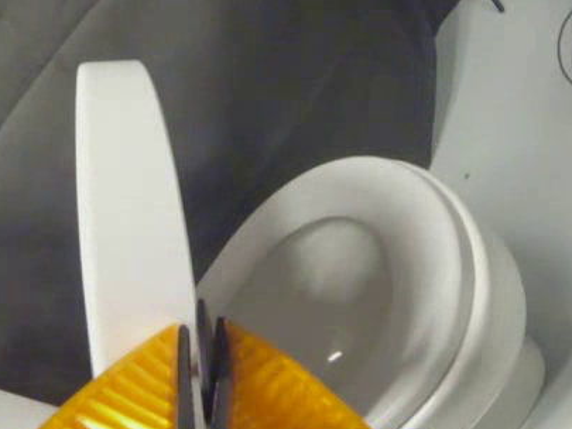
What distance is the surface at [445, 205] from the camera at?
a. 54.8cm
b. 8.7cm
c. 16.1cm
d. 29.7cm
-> d
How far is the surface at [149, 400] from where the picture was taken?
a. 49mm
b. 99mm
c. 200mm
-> b
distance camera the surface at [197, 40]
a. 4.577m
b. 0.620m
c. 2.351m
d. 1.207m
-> b
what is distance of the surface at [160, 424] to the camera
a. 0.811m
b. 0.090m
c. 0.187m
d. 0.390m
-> b
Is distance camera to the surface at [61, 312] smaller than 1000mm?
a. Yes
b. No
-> a
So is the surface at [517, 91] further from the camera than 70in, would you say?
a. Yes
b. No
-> b
